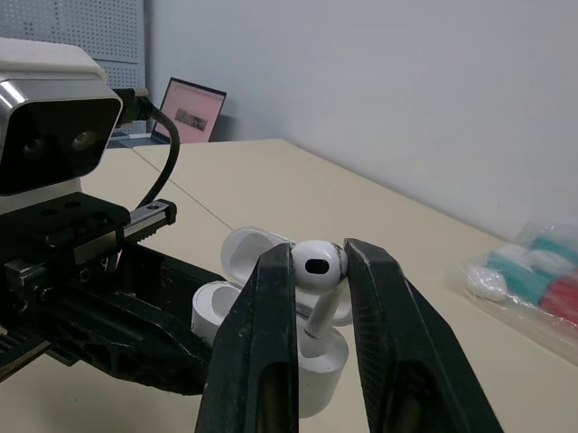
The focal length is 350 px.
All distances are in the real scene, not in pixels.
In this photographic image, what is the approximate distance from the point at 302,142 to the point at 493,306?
649 mm

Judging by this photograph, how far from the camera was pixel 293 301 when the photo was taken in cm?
7.0

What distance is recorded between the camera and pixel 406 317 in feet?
0.215

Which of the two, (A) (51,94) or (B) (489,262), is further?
(B) (489,262)

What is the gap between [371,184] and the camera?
76.3 cm

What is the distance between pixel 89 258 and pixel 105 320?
0.032 m

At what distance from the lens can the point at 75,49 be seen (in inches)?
4.61

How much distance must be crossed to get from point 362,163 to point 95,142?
0.752 meters

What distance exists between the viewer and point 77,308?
113 millimetres

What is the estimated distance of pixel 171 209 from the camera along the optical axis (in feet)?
0.586

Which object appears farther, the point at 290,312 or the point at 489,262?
the point at 489,262

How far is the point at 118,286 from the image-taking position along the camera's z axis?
14.9cm

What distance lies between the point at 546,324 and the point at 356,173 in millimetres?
520

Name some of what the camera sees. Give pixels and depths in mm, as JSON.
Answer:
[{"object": "case", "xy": [314, 360], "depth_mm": 104}, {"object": "white earbud", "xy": [318, 261], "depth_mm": 93}]

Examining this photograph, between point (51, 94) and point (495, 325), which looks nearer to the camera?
point (51, 94)

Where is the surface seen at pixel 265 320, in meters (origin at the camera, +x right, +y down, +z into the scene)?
(-0.005, 0.019, 0.065)

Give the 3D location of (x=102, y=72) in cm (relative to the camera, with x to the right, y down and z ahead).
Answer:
(-6.5, -5.0, 12.1)

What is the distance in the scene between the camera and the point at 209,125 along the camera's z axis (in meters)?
1.091
